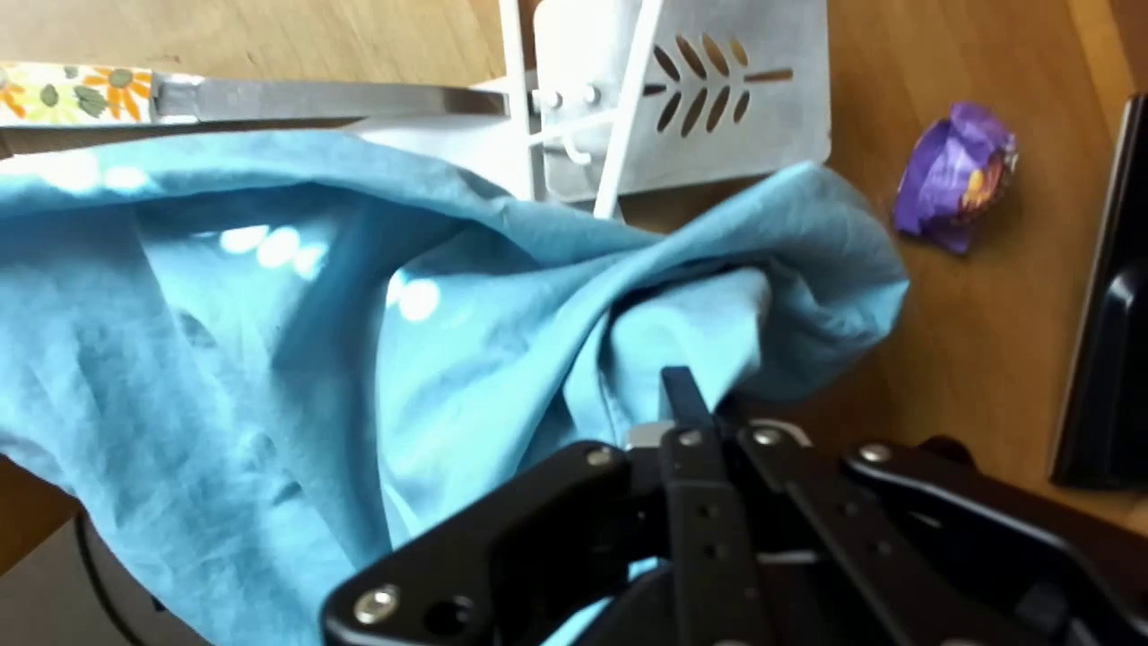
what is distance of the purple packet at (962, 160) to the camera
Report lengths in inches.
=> It's about 11.7 inches away.
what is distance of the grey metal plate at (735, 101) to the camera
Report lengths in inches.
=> It's about 10.2 inches away.
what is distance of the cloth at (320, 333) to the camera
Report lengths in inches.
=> It's about 9.1 inches away.
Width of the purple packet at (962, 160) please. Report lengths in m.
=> I'd put it at 0.042 metres.
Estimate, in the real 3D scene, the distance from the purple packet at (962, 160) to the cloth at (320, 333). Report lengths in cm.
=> Estimated: 28.4 centimetres.
